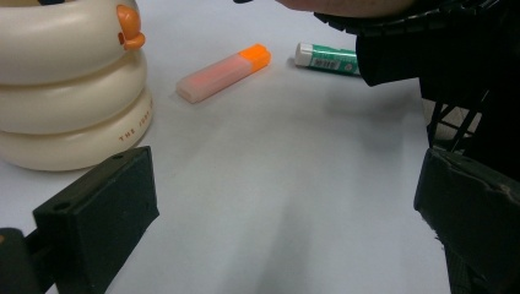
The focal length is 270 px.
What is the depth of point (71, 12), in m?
0.118
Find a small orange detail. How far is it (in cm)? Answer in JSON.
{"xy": [130, 28], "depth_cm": 13.9}
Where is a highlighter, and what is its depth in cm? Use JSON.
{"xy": [223, 72], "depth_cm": 25.6}
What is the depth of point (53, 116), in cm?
13.5
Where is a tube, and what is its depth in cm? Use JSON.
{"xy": [328, 58], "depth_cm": 30.4}
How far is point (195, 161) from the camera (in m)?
0.196
